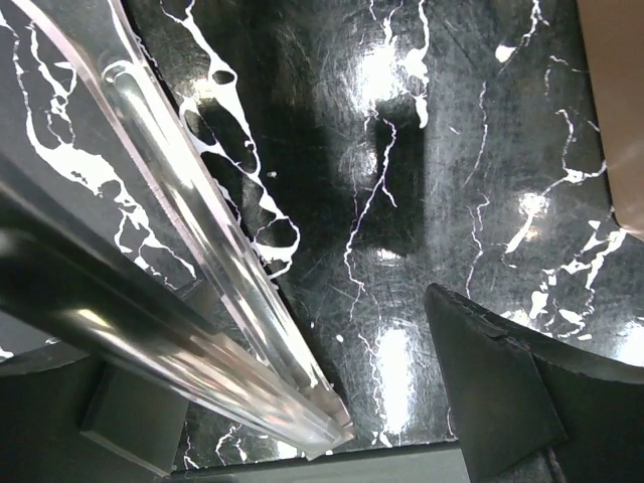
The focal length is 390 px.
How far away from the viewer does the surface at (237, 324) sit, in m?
Roughly 0.174 m.
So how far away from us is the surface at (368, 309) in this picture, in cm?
Roughly 17.8 cm.
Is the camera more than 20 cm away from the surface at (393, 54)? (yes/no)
No.
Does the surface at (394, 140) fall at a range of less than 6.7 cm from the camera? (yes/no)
No.
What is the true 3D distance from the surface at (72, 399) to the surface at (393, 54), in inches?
Roughly 5.2 in.
